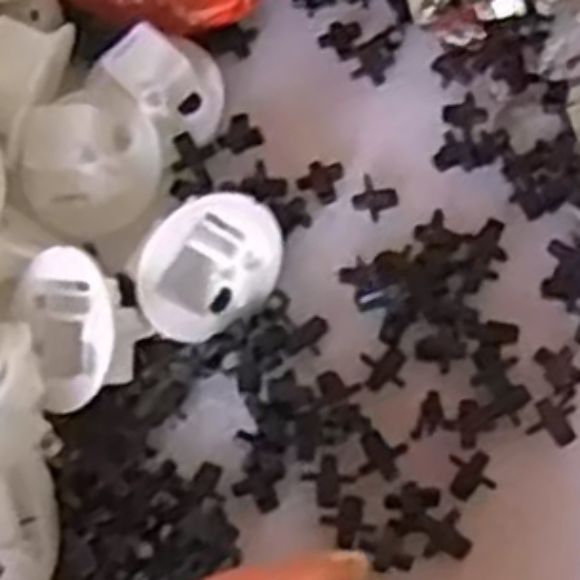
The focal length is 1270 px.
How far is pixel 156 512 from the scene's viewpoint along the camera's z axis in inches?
10.00

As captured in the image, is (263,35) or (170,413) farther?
(263,35)

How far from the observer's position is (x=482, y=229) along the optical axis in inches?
10.95

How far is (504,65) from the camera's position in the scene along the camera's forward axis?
29.8 centimetres

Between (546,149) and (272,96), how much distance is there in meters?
0.066

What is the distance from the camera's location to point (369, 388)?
267 mm

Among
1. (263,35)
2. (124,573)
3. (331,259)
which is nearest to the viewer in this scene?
(124,573)

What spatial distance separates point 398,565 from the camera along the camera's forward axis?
248 mm

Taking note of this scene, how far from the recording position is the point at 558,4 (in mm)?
305

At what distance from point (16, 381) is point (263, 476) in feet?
0.172

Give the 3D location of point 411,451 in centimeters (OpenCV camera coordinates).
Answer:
(2.5, 3.3, 25.8)

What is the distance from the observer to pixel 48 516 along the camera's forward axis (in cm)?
25.4

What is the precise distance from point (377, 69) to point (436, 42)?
0.016 meters

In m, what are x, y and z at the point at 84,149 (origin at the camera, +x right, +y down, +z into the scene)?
(-0.044, -0.030, 0.277)

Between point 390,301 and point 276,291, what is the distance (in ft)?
0.084

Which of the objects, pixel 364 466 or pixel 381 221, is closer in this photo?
pixel 364 466

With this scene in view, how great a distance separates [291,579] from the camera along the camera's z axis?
0.202m

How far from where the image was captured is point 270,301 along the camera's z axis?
277 millimetres

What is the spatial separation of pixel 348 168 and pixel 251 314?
0.043 m

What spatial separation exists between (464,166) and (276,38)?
5.9 cm

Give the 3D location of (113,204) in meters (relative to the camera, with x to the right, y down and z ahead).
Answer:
(-0.039, -0.019, 0.287)

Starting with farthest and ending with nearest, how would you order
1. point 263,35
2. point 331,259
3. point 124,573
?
point 263,35 → point 331,259 → point 124,573

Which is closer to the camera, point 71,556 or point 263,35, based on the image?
point 71,556
